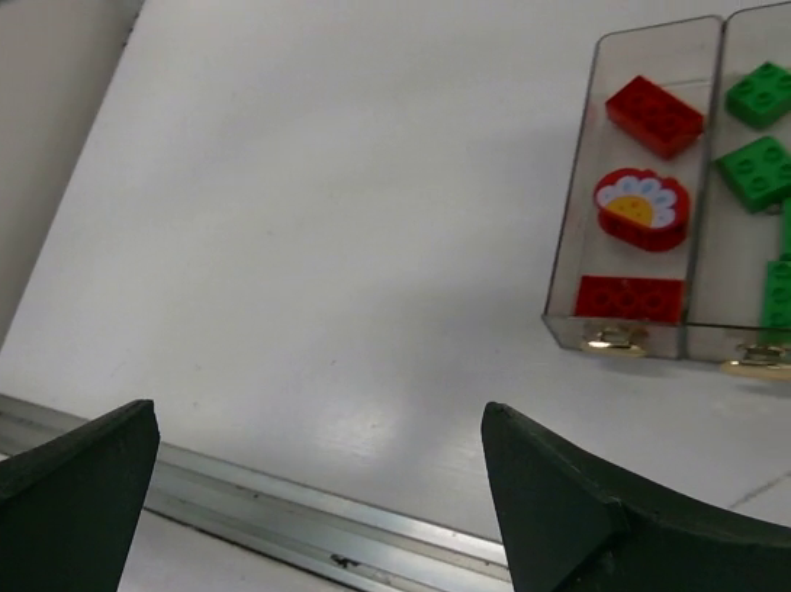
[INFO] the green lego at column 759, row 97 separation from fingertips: 16 inches.
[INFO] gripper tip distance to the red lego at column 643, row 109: 16 inches.
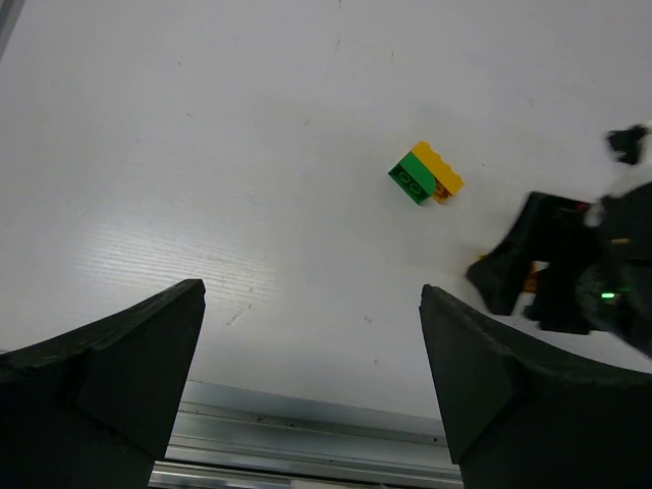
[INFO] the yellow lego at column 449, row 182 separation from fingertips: 12 inches.
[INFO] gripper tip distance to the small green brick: 11 inches.
